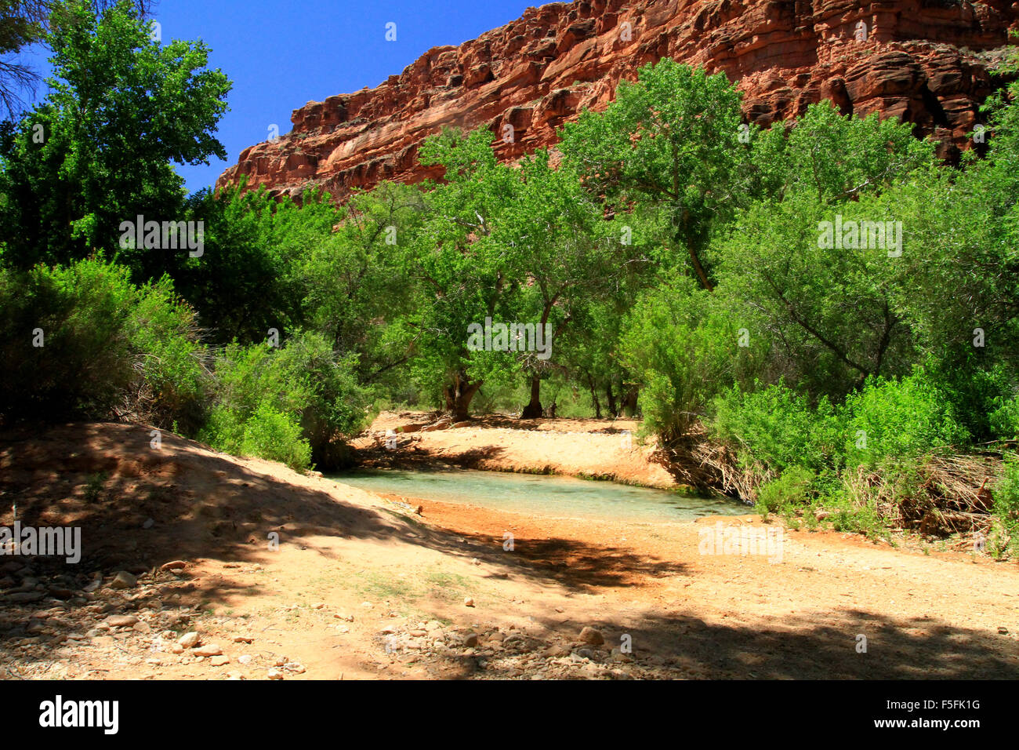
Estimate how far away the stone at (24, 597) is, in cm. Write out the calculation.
Endpoints: (2, 599), (44, 596)
Actual size: about 32.0 cm
Size in the image = sqrt((44 - 2)^2 + (599 - 596)^2) = 42 px
Focal length: about 610 px
Depth = focal length * actual size / size in the image = 610 * 32.0 / 42 = 464.8 cm
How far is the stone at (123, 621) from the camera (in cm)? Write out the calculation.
Endpoints: (104, 620), (138, 620)
Actual size: about 24.4 cm
Size in the image = 138 - 104 = 34 px
Depth = focal length * actual size / size in the image = 610 * 24.4 / 34 = 437.8 cm
